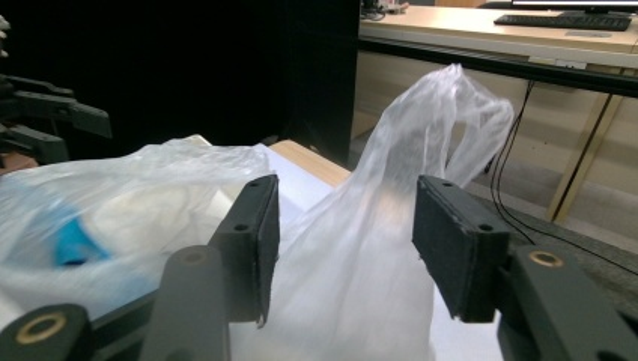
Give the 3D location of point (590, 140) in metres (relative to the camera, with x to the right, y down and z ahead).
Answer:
(0.999, -0.145, 1.192)

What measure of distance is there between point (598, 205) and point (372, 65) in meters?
1.235

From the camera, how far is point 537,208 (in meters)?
1.487

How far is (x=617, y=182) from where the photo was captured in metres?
1.197

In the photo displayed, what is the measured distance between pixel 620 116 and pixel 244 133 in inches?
60.46

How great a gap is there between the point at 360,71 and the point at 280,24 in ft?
1.624

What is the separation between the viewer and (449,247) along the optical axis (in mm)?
81

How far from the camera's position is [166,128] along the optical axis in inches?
54.61

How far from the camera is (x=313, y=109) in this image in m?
1.679

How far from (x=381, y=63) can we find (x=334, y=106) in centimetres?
36.1

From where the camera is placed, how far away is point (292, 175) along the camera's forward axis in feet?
2.120

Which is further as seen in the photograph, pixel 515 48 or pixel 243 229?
pixel 515 48

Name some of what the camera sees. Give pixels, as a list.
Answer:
- clear plastic bag [390, 187]

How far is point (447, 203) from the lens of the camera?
85 mm

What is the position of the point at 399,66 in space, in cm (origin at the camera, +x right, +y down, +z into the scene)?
(39.7, -55.5, 160.2)

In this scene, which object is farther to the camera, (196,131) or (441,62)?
(196,131)

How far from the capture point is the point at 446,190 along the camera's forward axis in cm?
9.2

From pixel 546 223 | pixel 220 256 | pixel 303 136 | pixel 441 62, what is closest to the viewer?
pixel 220 256
